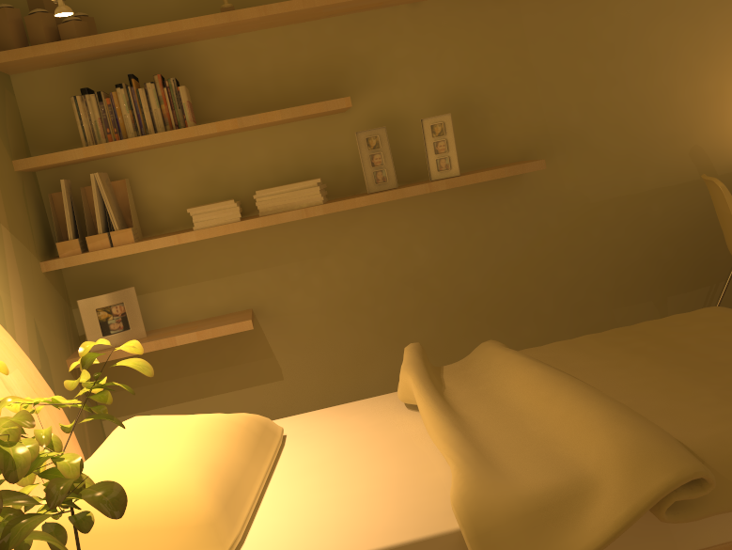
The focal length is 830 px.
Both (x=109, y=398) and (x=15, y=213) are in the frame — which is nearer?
(x=109, y=398)

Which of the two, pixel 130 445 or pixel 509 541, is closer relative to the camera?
pixel 509 541

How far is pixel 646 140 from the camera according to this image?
12.6 ft

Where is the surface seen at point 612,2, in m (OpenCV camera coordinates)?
(1.10, -1.22, 3.76)

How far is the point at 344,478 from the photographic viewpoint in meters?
2.01

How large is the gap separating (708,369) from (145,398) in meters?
2.46

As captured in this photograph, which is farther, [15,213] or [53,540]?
[15,213]

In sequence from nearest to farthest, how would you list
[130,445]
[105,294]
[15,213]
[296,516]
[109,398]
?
1. [109,398]
2. [296,516]
3. [130,445]
4. [15,213]
5. [105,294]

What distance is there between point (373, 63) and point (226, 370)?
1502mm

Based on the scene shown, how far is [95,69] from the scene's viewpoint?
352cm

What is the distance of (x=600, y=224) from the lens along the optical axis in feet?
12.7

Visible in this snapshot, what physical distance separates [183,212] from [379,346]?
1.05 m

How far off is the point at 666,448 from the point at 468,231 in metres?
2.27

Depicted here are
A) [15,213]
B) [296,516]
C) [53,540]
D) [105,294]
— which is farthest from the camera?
[105,294]

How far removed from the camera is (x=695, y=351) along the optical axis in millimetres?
2311

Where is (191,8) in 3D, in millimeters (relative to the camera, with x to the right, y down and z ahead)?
(-730, -1111, 3544)

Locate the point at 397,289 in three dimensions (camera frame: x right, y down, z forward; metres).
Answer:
(0.15, 0.06, 3.79)

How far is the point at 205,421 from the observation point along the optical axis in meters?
2.17

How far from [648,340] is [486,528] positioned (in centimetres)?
114

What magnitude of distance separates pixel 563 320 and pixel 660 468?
2.38 meters

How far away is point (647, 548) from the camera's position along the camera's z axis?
168cm

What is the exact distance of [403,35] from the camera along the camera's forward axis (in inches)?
144

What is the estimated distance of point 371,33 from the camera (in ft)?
12.0
